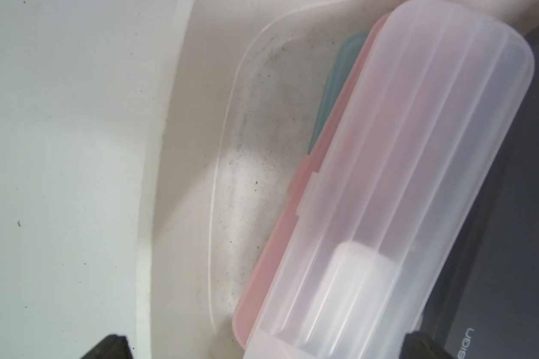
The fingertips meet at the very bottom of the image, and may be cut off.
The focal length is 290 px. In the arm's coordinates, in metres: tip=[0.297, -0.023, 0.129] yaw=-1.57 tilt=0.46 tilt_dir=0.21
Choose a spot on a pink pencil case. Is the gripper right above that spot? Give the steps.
Pink pencil case: pixel (258, 286)
Going straight down, the gripper lands at: (279, 282)
Error right in the image ≈ -0.013 m
Error up in the image ≈ -0.006 m
Image right, in the arm's axes = (cos(yaw), sin(yaw)) = (cos(-1.57), sin(-1.57)) = (0.001, -1.000)
Image up, in the arm's axes = (-sin(yaw), cos(yaw)) = (1.000, 0.001)
Move = error right · image right + error up · image up = -0.013 · (0.001, -1.000) + (-0.006) · (1.000, 0.001) = (-0.006, 0.013) m
Goal = tip + move = (0.297, -0.023) + (-0.006, 0.013) = (0.291, -0.010) m
Length of the move = √((-0.006)² + 0.013²) = 0.014 m
Lined up (within 0.02 m)? 0.014 < 0.02, so yes
